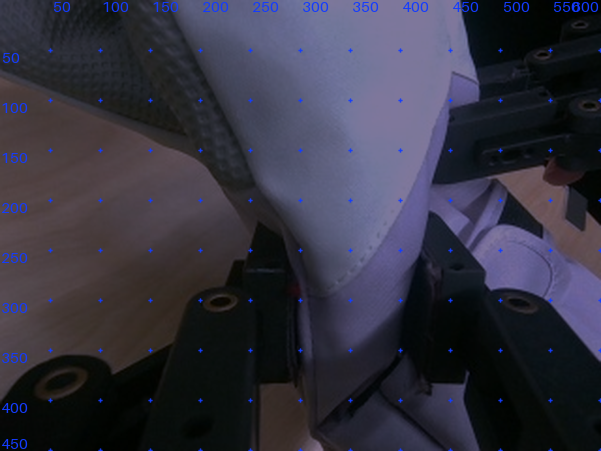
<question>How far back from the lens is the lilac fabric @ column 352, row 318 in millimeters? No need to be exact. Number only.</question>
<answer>81</answer>
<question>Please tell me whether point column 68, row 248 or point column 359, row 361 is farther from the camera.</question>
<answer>point column 68, row 248</answer>
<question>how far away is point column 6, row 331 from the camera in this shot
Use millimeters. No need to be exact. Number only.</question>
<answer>177</answer>
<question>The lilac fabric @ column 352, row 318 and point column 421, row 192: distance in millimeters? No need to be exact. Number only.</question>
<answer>28</answer>
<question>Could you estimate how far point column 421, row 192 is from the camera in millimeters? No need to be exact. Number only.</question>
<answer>78</answer>
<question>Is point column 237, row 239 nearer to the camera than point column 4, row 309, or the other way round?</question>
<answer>point column 4, row 309</answer>
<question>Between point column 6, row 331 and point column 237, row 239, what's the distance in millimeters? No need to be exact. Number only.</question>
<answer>115</answer>
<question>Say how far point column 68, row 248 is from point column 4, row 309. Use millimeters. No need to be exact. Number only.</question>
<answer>37</answer>
